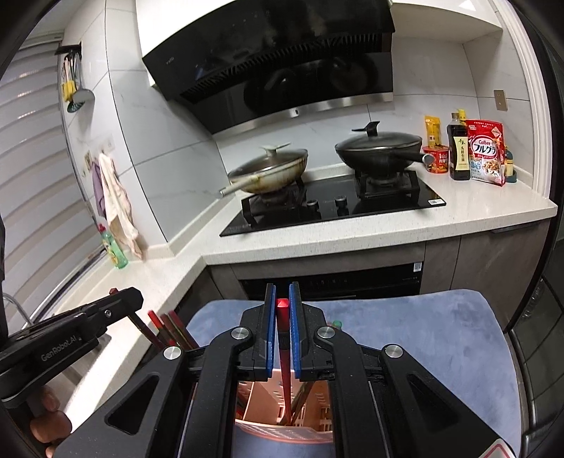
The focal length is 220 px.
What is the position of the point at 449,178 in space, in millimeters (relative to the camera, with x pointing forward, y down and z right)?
(673, -237, 674)

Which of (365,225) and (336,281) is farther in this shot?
(336,281)

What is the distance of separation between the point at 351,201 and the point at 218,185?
68.9cm

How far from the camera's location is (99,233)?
780mm

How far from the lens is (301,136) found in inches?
38.28

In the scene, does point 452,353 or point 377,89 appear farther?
point 377,89

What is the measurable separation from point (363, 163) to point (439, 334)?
21.34 inches

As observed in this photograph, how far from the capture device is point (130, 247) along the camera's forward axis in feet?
2.454

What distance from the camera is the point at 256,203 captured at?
87.2cm

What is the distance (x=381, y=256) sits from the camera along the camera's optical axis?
1.812 ft

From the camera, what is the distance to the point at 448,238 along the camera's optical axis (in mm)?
479

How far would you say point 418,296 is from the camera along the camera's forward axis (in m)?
0.381

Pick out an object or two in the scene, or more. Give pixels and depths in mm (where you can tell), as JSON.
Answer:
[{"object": "red chopstick", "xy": [284, 373]}, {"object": "pink basket", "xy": [282, 430]}, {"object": "mat", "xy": [423, 338], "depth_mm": 295}]

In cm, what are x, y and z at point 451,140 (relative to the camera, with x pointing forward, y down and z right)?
(58.2, -36.6, 63.4)

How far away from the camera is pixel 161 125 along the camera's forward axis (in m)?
0.688

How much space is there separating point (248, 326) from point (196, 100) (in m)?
1.009

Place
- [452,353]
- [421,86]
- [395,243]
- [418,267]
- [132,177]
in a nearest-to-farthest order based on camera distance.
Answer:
[452,353], [395,243], [418,267], [132,177], [421,86]

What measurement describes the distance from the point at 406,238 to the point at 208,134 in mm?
1016
